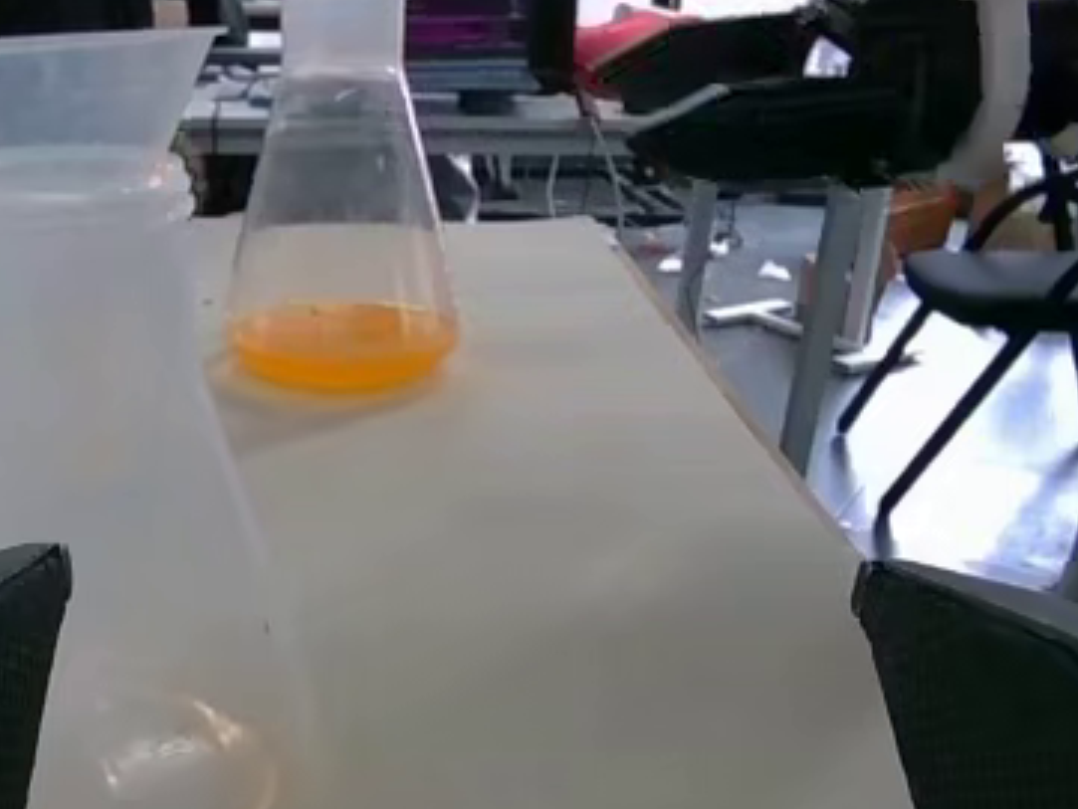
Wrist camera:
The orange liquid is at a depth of 0.45 m.
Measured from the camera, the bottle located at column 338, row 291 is 0.43 m away.
